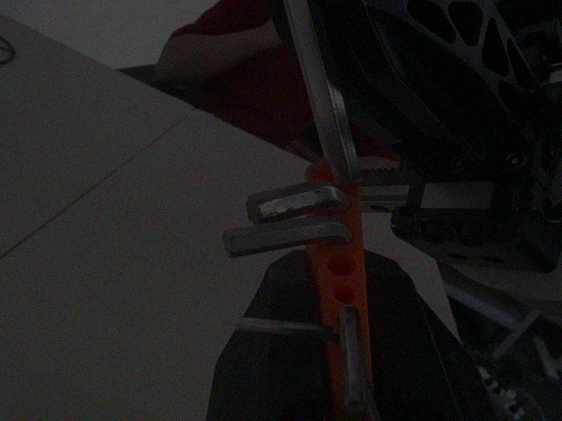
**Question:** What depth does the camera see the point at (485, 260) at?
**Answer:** Along the camera's viewing axis, the point at (485, 260) is 0.119 m out.

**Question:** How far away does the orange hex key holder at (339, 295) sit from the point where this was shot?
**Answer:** Relative to the camera, the orange hex key holder at (339, 295) sits at a depth of 0.069 m.

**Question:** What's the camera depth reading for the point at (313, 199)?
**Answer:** The z-distance from the camera to the point at (313, 199) is 0.071 m.

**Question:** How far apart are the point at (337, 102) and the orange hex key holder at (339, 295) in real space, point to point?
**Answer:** The segment joining the point at (337, 102) and the orange hex key holder at (339, 295) has a length of 0.030 m.

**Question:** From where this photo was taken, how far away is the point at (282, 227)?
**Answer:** The camera sees the point at (282, 227) at a depth of 0.069 m.

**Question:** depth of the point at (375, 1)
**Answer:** Relative to the camera, the point at (375, 1) sits at a depth of 0.067 m.

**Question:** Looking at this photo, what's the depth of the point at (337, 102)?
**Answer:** The camera depth at the point at (337, 102) is 0.067 m.

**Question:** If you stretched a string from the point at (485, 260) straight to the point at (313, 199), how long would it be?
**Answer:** The Euclidean distance from the point at (485, 260) to the point at (313, 199) measures 0.071 m.

